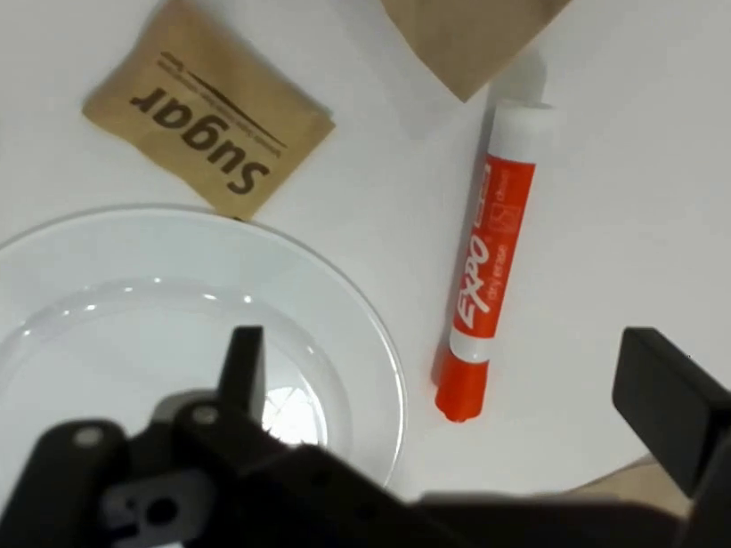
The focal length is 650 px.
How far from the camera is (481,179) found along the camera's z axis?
0.744 feet

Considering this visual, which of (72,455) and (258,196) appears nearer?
(72,455)

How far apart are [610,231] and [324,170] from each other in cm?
10.8

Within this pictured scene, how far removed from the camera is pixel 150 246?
214 millimetres

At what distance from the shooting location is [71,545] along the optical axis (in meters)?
0.081

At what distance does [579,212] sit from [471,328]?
5.7 cm

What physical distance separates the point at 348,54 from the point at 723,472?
0.501 feet

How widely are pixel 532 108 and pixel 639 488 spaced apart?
7.39 inches

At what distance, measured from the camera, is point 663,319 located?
0.875ft

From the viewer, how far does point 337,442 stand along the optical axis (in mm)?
260

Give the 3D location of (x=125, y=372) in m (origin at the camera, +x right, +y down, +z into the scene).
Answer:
(-0.087, 0.036, 0.231)

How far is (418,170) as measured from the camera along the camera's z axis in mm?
221

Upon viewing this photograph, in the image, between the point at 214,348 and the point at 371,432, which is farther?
the point at 371,432

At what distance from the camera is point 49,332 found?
21.9 centimetres

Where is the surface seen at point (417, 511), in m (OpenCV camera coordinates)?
(0.007, 0.031, 0.086)

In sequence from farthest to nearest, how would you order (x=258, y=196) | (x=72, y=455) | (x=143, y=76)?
(x=258, y=196) → (x=143, y=76) → (x=72, y=455)

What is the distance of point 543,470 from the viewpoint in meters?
0.290

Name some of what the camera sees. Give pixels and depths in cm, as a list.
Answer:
- sugar packet [208,115]: 19.9 cm
- brown paper napkin [480,8]: 18.7 cm
- Expo dry erase marker [493,253]: 21.9 cm
- white plate [150,244]: 21.3 cm
